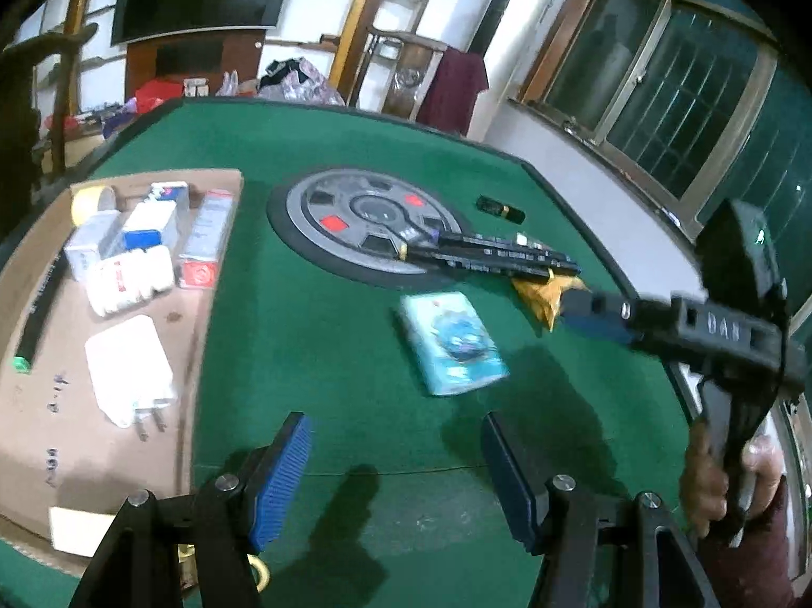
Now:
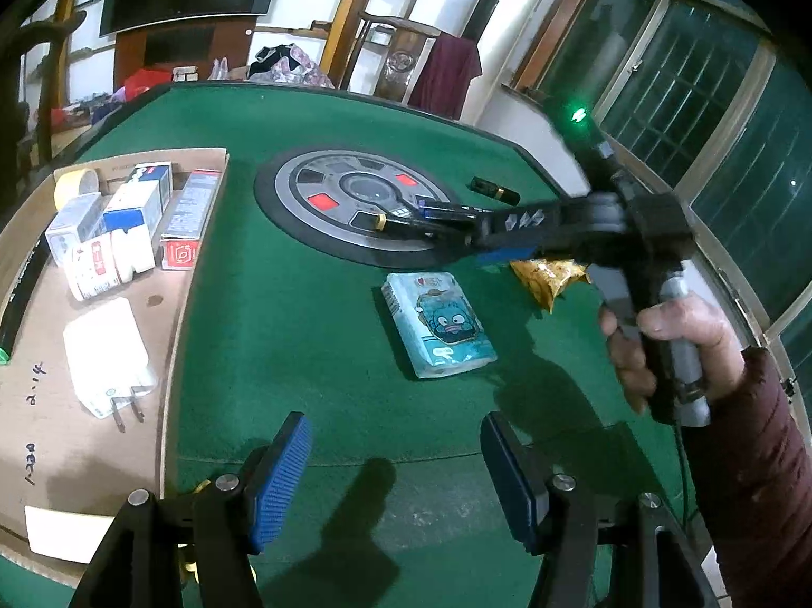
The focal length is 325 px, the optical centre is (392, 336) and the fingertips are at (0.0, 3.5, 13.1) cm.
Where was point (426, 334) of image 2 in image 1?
[440, 353]
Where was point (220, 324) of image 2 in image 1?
[237, 342]
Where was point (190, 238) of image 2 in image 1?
[208, 260]
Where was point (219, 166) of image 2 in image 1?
[234, 189]
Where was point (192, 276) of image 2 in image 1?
[211, 296]
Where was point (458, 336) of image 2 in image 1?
[472, 355]
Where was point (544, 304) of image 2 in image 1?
[545, 323]
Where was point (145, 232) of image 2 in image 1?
[164, 252]
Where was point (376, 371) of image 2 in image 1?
[391, 389]
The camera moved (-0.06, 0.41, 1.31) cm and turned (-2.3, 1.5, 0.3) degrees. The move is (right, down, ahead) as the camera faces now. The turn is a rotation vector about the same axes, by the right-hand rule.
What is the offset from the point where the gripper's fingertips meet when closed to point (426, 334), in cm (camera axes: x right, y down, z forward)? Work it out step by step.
Match in image 1: (440, 353)
Lens distortion: small
Without the rotation = (440, 353) rotated by (2.3, -1.5, -0.3) degrees = (431, 340)
Shift in y = 340 - 334 = 6 px, too small to triangulate
Estimated depth: about 19.6 cm
Right of the camera = (x - centre x) * depth / focal length = (426 - 392) * 19.6 / 325 = 2.1 cm
Down from the camera = (y - centre y) * depth / focal length = (334 - 336) * 19.6 / 325 = -0.1 cm
Offset = (right, down, depth) - fingertips = (2.1, -0.1, 19.6) - (0.0, 3.5, 13.1) = (2.1, -3.6, 6.5) cm
If I closed now, would that point be between the fingertips? no
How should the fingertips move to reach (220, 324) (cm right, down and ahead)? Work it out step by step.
Match in image 1: (237, 342)
Lens distortion: too large to triangulate
Estimated depth: about 17.4 cm
Right of the camera: about -10.2 cm
Down from the camera: about -0.7 cm
Offset = (right, down, depth) - fingertips = (-10.2, -0.7, 17.4) - (0.0, 3.5, 13.1) = (-10.2, -4.2, 4.3) cm
If I closed now, would that point be between the fingertips? no
